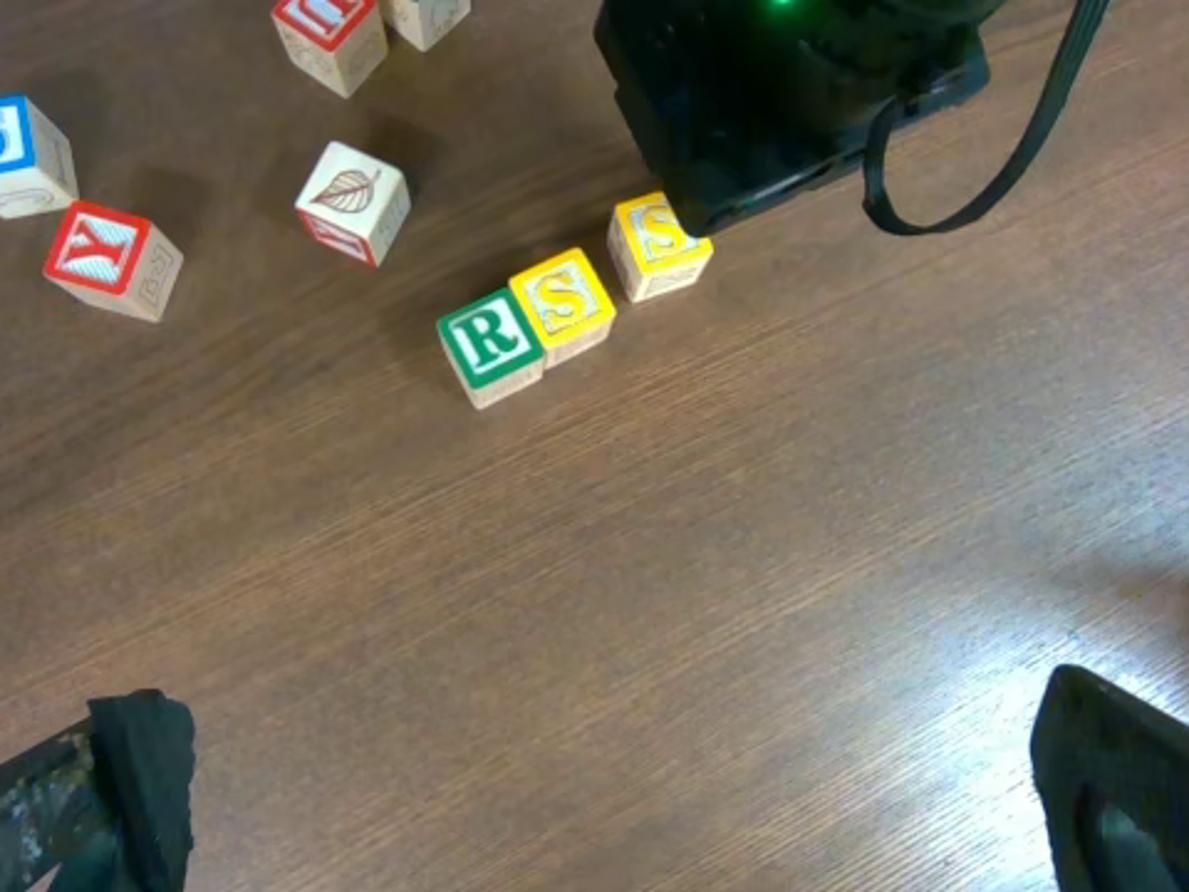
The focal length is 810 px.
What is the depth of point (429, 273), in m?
0.326
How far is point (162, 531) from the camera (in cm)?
30.0
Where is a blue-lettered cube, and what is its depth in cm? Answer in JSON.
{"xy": [6, 147], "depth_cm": 28.9}
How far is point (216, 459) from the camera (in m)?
0.307
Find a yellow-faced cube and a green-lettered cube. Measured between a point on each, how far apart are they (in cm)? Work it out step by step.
Yellow-faced cube: pixel (662, 258), depth ~ 30.1 cm
Green-lettered cube: pixel (484, 333), depth ~ 28.9 cm
Offset in the image plane ~ 7.2 cm
Depth offset = 30.1 - 28.9 = 1.2 cm
Total distance = sqrt(offset in the image plane**2 + depth offset**2) = sqrt(7.2**2 + 1.2**2) = 7.3 cm
